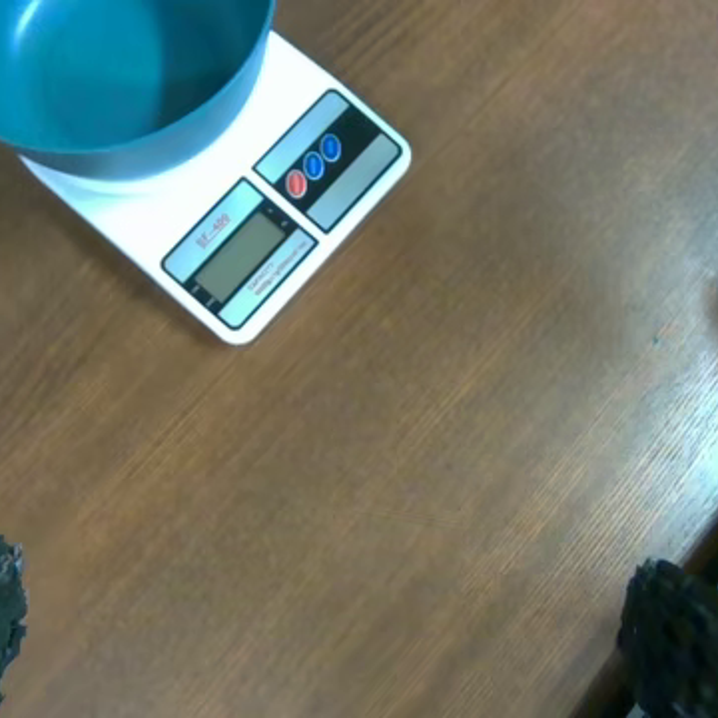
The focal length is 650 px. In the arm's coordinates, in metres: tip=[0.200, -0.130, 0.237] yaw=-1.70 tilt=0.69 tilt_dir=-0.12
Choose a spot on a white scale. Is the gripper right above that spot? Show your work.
White scale: pixel (234, 222)
Where the gripper would land: (336, 535)
Offset right in the picture ≈ -0.057 m
Offset up in the picture ≈ 0.164 m
Picture right, in the arm's axes = (cos(yaw), sin(yaw)) = (cos(-1.70), sin(-1.70)) = (-0.129, -0.992)
Picture up, in the arm's axes = (-sin(yaw), cos(yaw)) = (0.992, -0.129)
Move = offset right * picture right + offset up * picture up = -0.057 * (-0.129, -0.992) + 0.164 * (0.992, -0.129) = (0.170, 0.035) m
Target = tip + move = (0.200, -0.130) + (0.170, 0.035) = (0.370, -0.095) m
Distance to move = sqrt(0.170^2 + 0.035^2) = 0.174 m
Lined up (within 0.02 m)? 0.174 >= 0.02, so no
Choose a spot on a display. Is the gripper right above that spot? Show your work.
Display: pixel (228, 268)
Where the gripper would land: (336, 535)
Offset right in the picture ≈ -0.059 m
Offset up in the picture ≈ 0.139 m
Picture right, in the arm's axes = (cos(yaw), sin(yaw)) = (cos(-1.70), sin(-1.70)) = (-0.129, -0.992)
Picture up, in the arm's axes = (-sin(yaw), cos(yaw)) = (0.992, -0.129)
Move = offset right * picture right + offset up * picture up = -0.059 * (-0.129, -0.992) + 0.139 * (0.992, -0.129) = (0.145, 0.041) m
Target = tip + move = (0.200, -0.130) + (0.145, 0.041) = (0.345, -0.089) m
Distance to move = sqrt(0.145^2 + 0.041^2) = 0.151 m
Lined up (within 0.02 m)? 0.151 >= 0.02, so no
